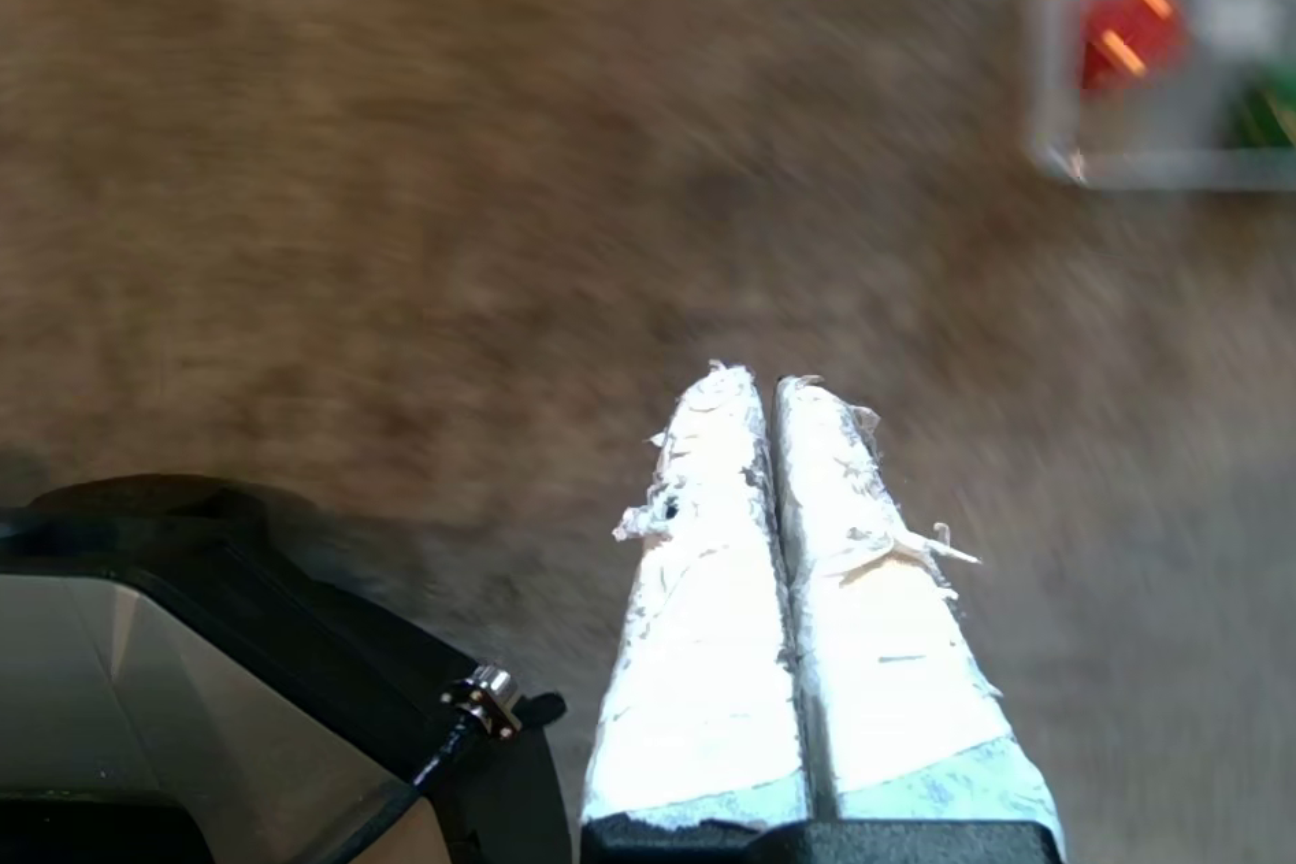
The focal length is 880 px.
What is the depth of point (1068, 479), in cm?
56.3
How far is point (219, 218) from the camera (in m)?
0.54
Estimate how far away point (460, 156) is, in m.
0.53
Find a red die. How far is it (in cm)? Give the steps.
Location: (1126, 29)
Edge pixels: (1081, 50), (1177, 4)
Span in the image = sqrt((1177 - 1081)^2 + (50 - 4)^2) = 106 px
Actual span: about 5.3 cm
Depth = focal length * actual span / span in the image = 880 * 5.3 / 106 = 44.0 cm
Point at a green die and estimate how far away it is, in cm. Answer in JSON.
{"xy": [1292, 106], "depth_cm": 46.3}
